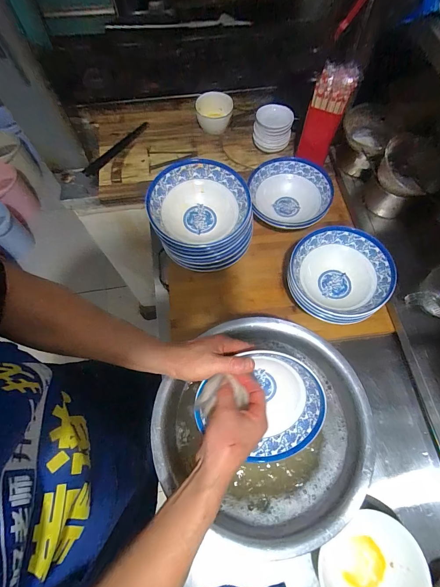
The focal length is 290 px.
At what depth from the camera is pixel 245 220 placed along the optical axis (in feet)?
1.785

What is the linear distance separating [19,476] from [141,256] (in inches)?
35.54

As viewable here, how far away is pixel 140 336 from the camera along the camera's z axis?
0.406m

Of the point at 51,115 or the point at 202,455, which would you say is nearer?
the point at 202,455

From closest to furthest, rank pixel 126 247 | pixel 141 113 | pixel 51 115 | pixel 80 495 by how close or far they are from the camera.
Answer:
pixel 80 495
pixel 51 115
pixel 141 113
pixel 126 247

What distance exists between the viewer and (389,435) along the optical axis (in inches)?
20.97

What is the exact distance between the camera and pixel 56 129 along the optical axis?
31.03 inches

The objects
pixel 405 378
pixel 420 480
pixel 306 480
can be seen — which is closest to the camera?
pixel 306 480

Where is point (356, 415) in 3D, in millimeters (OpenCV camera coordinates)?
(230, 205, 460)

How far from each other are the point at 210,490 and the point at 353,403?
28.4 cm

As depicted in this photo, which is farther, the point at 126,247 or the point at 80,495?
the point at 126,247

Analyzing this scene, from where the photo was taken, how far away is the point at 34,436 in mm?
288

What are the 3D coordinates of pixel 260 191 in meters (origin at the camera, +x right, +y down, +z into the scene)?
(0.103, -0.247, 0.719)

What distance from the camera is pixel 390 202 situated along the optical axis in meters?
0.668

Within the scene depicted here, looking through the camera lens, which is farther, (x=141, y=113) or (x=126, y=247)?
(x=126, y=247)

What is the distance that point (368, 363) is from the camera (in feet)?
1.954

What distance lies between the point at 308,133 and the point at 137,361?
64.0 centimetres

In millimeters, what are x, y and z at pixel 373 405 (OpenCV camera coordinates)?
(312, 226, 554)

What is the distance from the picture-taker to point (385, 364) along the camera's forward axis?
0.598m

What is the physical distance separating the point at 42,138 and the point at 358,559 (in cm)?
115.0

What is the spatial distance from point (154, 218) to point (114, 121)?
1.620ft

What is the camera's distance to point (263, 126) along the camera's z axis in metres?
0.769

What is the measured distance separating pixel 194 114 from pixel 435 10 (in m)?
0.557
